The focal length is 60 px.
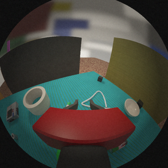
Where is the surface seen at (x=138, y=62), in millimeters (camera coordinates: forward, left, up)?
(265, -433, 170)

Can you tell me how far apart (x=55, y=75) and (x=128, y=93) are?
2.482 feet

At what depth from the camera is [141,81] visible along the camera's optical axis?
28.2 centimetres

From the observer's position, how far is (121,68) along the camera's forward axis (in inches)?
16.64

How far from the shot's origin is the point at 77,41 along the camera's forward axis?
1.439 feet

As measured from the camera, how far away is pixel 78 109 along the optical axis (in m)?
0.172

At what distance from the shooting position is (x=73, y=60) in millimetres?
546

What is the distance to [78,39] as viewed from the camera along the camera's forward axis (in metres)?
0.433

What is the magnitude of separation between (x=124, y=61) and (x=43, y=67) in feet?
2.406

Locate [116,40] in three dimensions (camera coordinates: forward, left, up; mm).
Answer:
(352, -305, 410)

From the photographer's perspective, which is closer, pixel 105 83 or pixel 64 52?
pixel 105 83

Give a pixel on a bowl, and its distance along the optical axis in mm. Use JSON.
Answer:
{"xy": [131, 108], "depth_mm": 167}

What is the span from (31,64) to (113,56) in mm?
767

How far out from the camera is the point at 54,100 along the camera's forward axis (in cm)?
18.5

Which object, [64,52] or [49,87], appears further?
[64,52]

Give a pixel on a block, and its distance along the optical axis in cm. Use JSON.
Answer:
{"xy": [140, 103], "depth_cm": 14.7}

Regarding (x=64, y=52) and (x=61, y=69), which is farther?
(x=61, y=69)

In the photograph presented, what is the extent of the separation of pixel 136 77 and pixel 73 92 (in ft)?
1.638

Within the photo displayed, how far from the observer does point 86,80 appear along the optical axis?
0.321 m

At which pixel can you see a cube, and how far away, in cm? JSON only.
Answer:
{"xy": [99, 78], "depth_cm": 30.9}
